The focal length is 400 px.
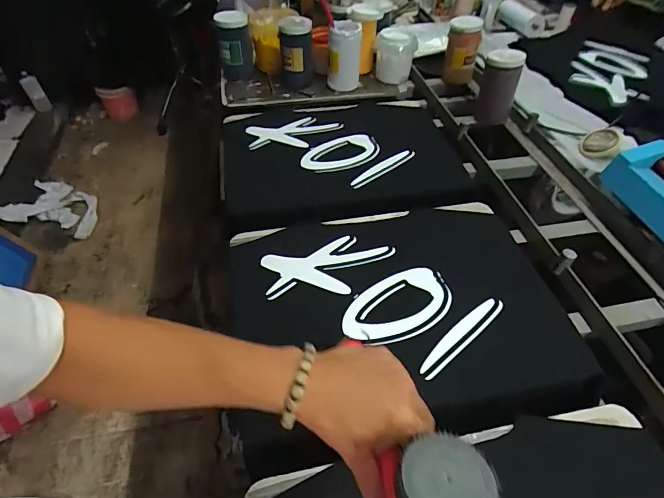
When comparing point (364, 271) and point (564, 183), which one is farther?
point (564, 183)

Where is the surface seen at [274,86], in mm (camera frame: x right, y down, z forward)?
(-171, -483, 1186)

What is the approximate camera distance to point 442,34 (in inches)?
48.90

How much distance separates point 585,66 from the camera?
116.6 centimetres

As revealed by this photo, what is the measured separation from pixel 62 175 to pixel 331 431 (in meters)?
2.342

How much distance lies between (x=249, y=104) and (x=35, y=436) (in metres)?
1.251

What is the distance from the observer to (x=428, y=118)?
3.508 ft

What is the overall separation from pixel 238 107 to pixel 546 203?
2.874 ft

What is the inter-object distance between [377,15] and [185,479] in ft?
4.727

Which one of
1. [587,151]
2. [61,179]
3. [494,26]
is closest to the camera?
[587,151]

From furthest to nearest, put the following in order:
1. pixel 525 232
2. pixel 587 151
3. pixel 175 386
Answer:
pixel 587 151 → pixel 525 232 → pixel 175 386

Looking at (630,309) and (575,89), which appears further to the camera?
(575,89)

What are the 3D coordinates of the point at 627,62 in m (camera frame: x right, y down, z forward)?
(0.866, -0.546, 1.175)

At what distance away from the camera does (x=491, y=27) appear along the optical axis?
1415 millimetres

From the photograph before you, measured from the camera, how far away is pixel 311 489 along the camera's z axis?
3.388 ft

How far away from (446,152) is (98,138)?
2348 mm

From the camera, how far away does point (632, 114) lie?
103.8 cm

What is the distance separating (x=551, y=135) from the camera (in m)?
1.004

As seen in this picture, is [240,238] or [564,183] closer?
[240,238]

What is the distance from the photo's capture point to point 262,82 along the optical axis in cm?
116.4

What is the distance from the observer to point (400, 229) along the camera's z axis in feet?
2.707

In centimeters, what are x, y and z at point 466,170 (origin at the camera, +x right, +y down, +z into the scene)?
(32.2, -18.7, 95.7)

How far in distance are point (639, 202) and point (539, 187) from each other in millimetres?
248
